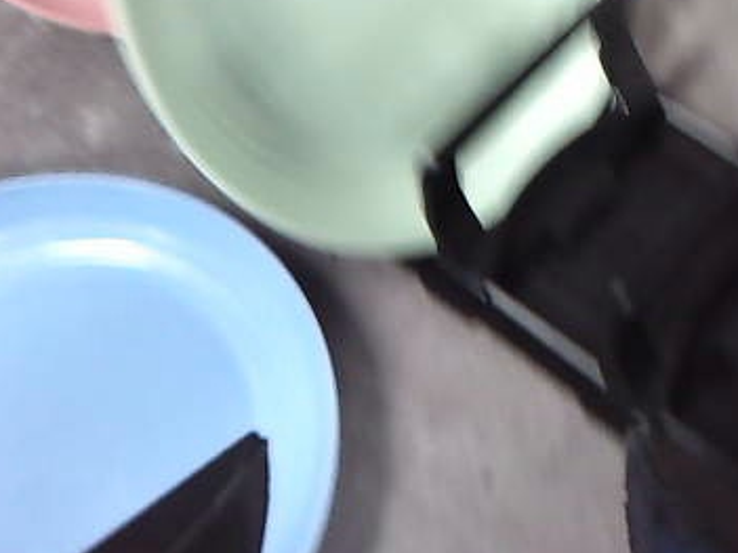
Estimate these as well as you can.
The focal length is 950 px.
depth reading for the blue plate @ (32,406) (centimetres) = 33
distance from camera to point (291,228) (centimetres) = 29
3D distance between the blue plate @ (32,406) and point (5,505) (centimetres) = 3
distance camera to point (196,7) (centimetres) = 28
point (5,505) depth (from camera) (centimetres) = 32
